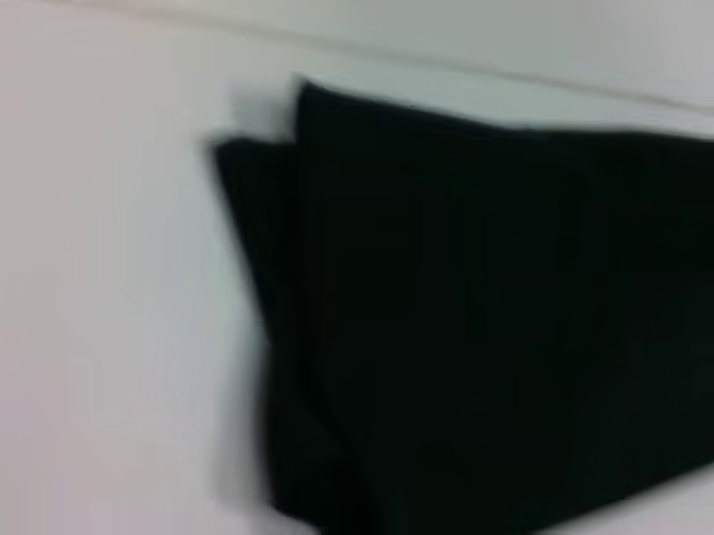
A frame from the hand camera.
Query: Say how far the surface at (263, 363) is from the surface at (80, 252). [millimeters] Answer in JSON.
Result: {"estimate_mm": 73}
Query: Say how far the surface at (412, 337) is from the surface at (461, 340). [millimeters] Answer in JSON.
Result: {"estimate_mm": 24}
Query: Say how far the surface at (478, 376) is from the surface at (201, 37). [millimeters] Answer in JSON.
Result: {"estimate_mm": 192}
